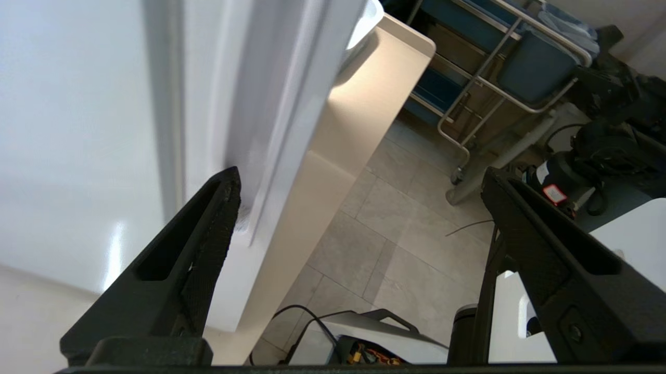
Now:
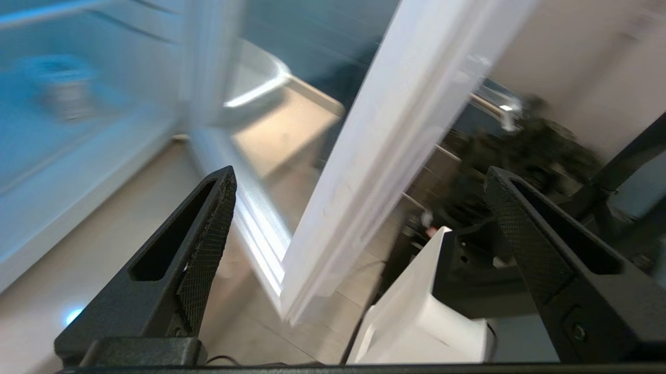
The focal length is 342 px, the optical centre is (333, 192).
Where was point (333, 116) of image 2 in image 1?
[429, 57]
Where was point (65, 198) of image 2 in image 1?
hidden
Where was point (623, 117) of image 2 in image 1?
out of view
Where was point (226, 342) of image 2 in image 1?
[290, 289]
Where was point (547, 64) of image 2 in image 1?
out of view
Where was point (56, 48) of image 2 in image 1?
out of view
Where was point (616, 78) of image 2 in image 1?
out of view
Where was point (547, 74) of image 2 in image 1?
out of view
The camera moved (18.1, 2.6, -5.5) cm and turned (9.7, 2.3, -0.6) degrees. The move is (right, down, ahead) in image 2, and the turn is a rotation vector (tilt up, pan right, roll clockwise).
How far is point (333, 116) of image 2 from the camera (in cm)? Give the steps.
Same point in image 1: (429, 57)
Lens distortion: small
Corrected for the turn = (429, 57) rotated by (-9.7, -2.3, 0.6) degrees = (411, 122)
Disparity in x = 411 - 333 = 78 px
Pixels from centre = 411 - 333 = 78 px
Depth = (focal length * move right - pixels from centre * move ahead) / disparity = (342 * 18.1 - 78 * (-5.5)) / 78 = (6190.2 - (-429)) / 78 = 6619.2 / 78 = 84.9 cm
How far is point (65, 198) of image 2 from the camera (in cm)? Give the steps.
Same point in image 1: hidden, so can't triangulate
Depth ~ 38.4 cm
